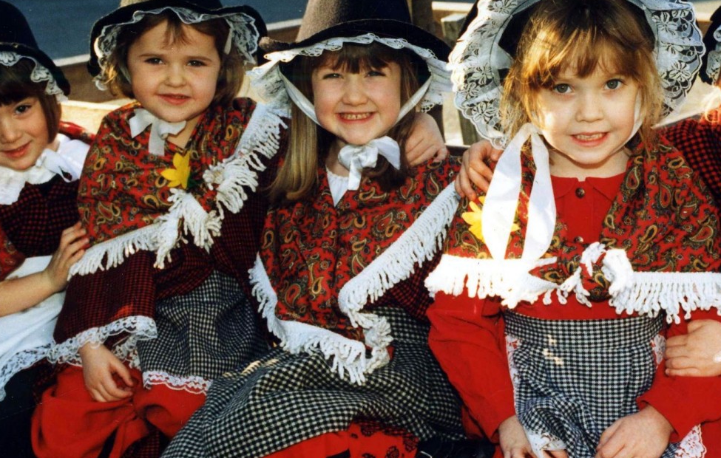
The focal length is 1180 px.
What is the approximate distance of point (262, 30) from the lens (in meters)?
2.90

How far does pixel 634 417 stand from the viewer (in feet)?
7.24

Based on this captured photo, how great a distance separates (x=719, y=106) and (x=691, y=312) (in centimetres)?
50

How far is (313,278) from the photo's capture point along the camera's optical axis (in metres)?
2.56

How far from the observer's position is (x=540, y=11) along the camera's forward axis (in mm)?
2303

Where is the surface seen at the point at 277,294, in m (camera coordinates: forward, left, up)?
(2.64, 0.18, -0.15)

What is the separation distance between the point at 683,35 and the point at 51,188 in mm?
1513

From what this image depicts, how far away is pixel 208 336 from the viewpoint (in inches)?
106

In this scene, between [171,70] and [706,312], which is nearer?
[706,312]

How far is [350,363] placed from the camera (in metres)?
2.46

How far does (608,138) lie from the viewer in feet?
7.52

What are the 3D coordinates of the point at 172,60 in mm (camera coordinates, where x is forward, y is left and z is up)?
(2749, 432, 389)

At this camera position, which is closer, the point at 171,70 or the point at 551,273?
the point at 551,273

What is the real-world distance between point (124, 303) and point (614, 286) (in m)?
1.10

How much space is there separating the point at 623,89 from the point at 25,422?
1.53 m

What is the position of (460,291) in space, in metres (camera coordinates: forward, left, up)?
(2.36, -0.20, -0.13)

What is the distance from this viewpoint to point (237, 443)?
7.52 feet

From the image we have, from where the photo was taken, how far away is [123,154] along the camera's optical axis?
2780 millimetres

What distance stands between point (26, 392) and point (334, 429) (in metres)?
0.86

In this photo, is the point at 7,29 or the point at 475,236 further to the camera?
the point at 7,29

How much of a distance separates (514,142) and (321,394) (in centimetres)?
65
